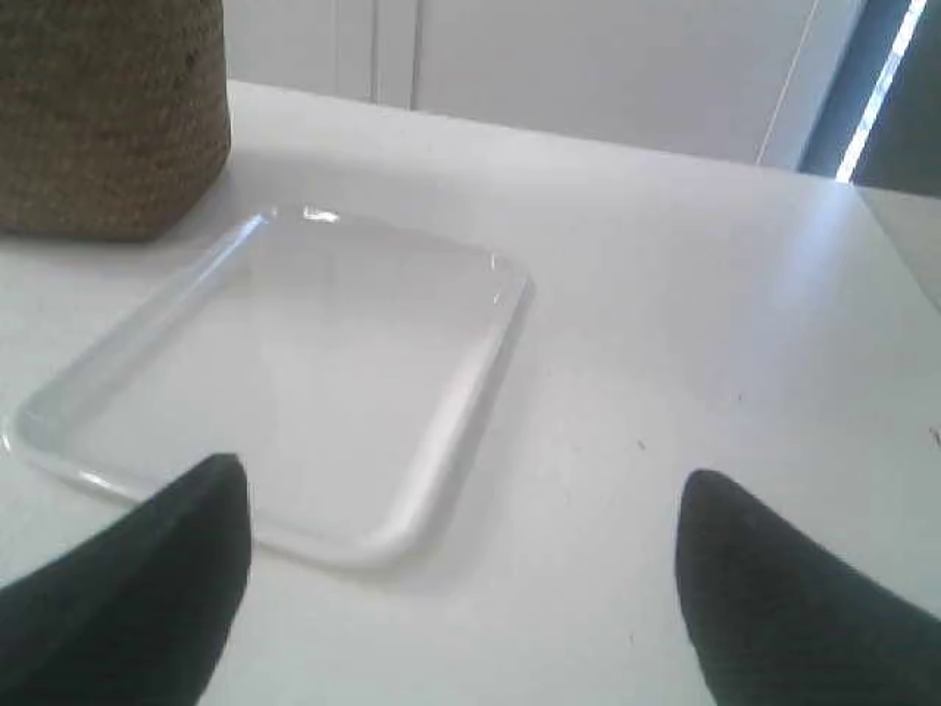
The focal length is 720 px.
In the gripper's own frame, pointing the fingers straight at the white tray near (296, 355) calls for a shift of 9.0 cm to the left and 8.2 cm down.
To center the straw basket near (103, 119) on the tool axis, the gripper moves 20.1 cm to the left and 3.5 cm up.
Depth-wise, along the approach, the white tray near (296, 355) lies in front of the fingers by 26.3 cm.
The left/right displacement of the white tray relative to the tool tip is 9.0 cm to the left.
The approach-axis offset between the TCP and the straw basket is 32.6 cm.
